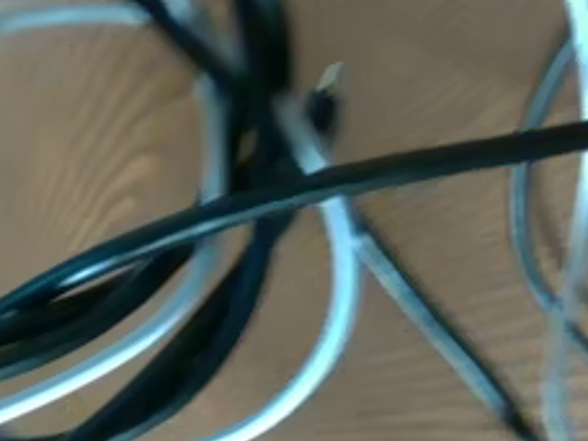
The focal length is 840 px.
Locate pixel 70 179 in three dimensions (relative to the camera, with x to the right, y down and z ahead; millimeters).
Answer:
(-140, -25, 533)

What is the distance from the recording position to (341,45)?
26.8 centimetres

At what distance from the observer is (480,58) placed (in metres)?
0.224

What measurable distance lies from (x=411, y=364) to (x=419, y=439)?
42 mm

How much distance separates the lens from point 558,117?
0.701 feet

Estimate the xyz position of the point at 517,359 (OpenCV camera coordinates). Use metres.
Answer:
(0.073, 0.045, 0.268)

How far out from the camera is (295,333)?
38.5 cm

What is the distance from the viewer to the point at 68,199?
21.95 inches

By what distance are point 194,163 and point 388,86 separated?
0.490 ft

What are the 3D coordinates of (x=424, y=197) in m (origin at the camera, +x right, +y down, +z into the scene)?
(0.042, -0.007, 0.268)

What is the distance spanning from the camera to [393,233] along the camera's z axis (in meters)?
0.291

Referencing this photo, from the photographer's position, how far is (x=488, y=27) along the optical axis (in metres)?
0.219

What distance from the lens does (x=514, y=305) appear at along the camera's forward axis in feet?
0.845

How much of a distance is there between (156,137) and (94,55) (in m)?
0.053

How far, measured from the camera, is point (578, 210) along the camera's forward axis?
22.1cm
